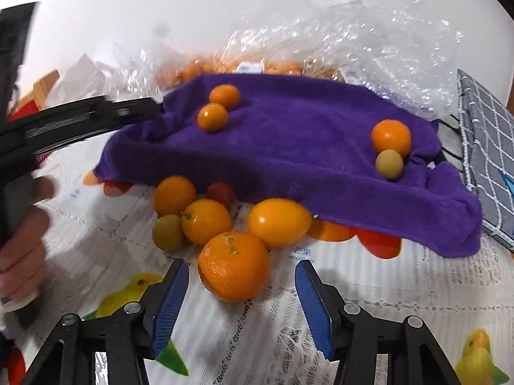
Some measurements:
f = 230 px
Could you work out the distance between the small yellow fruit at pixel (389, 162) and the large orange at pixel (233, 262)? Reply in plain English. 15.4 cm
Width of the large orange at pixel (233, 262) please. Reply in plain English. 3.9 cm or so.
